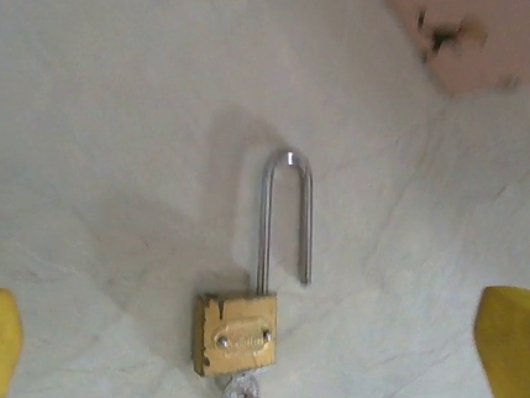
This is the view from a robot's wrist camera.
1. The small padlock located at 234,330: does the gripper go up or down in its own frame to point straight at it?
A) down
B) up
A
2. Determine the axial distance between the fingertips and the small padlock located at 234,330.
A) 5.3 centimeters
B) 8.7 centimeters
A
